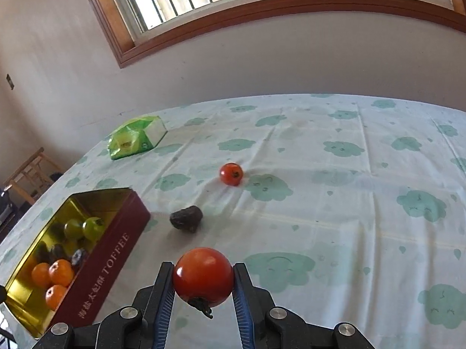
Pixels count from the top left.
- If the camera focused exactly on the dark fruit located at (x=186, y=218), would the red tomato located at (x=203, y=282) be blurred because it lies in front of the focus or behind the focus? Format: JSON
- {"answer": "in front of the focus"}
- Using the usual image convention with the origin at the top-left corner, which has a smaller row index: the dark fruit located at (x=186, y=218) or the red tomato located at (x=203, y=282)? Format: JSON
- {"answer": "the dark fruit"}
